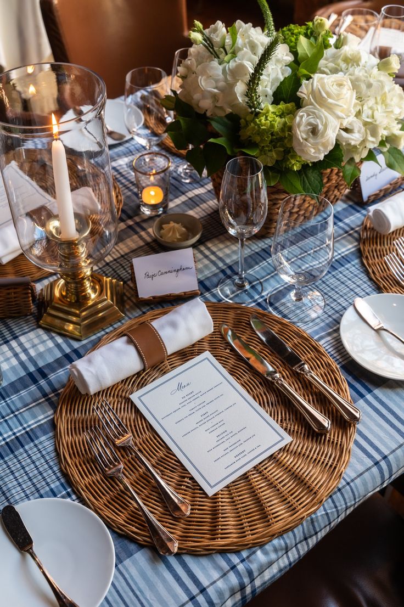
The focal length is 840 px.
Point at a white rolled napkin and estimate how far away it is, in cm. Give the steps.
Location: (128, 354)
Endpoints: (74, 382), (208, 313)
Apparent span = sqrt((208 - 74)^2 + (382 - 313)^2) = 151 px
Real span: about 19.0 cm
Depth = focal length * real span / apparent span = 840 * 19.0 / 151 = 105.7 cm
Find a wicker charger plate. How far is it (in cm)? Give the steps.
Location: (249, 492)
Endpoints: (62, 468), (353, 429)
Apparent span = sqrt((353 - 62)^2 + (468 - 429)^2) = 294 px
Real span: about 34.2 cm
Depth = focal length * real span / apparent span = 840 * 34.2 / 294 = 97.7 cm
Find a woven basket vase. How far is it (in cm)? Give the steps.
Location: (281, 194)
Endpoints: (218, 200), (347, 187)
Apparent span = sqrt((347 - 218)^2 + (200 - 187)^2) = 130 px
Real span: about 18.7 cm
Depth = focal length * real span / apparent span = 840 * 18.7 / 130 = 120.8 cm
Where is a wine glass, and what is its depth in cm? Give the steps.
Location: (243, 221)
Endpoints: (239, 303), (244, 156)
Apparent span = sqrt((244 - 239)^2 + (303 - 156)^2) = 147 px
Real span: about 19.2 cm
Depth = focal length * real span / apparent span = 840 * 19.2 / 147 = 109.7 cm
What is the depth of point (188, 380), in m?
1.068
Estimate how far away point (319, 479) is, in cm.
97.2
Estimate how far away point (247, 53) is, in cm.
111.5
